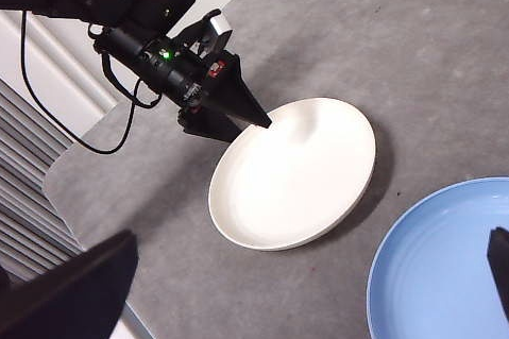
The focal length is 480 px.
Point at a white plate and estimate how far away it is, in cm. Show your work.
Pixel: (288, 179)
Edges: (229, 238), (357, 110)
Span in the image = √((357 − 229)² + (238 − 110)²) = 181 px
True span ≈ 19.4 cm
Depth = focal length × true span ÷ span in the image = 480 × 19.4 ÷ 181 = 51.4 cm
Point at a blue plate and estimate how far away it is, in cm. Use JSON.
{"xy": [439, 326], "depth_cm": 37.1}
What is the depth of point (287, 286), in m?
0.456
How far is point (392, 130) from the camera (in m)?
0.526
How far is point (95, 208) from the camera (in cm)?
65.4
